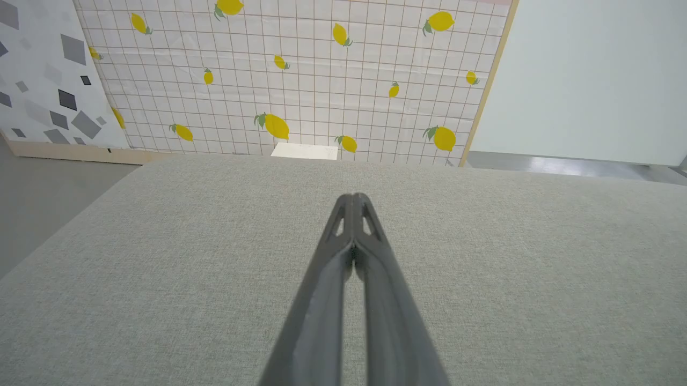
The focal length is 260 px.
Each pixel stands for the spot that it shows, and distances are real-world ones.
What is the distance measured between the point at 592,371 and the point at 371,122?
785mm

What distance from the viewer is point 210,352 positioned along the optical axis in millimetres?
188

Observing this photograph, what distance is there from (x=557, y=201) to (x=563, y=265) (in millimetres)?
135

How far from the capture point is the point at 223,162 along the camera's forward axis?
0.41 metres

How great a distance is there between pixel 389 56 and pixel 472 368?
774 millimetres

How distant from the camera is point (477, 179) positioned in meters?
0.40

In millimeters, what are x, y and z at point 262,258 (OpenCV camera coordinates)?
(-78, 73, 259)

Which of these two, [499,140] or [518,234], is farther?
[499,140]

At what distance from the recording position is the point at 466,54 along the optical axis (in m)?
0.76

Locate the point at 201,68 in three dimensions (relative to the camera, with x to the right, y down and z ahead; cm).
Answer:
(-43.4, -35.5, 80.5)

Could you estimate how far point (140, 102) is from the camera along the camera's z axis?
0.87m

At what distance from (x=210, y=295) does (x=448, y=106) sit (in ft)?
2.75

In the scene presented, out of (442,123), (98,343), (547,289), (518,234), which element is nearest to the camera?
(98,343)

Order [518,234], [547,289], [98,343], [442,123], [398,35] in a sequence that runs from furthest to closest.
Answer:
[442,123] > [398,35] > [518,234] > [547,289] > [98,343]

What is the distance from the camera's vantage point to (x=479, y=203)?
1.126 feet

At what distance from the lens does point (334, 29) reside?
2.410 feet

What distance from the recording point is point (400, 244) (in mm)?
276

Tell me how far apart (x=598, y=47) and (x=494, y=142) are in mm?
461

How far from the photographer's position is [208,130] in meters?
0.92

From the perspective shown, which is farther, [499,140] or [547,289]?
[499,140]

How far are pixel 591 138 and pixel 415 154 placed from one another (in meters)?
0.80

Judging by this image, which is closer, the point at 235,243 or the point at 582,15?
the point at 235,243

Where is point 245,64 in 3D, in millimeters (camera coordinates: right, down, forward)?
(-294, -363, 794)
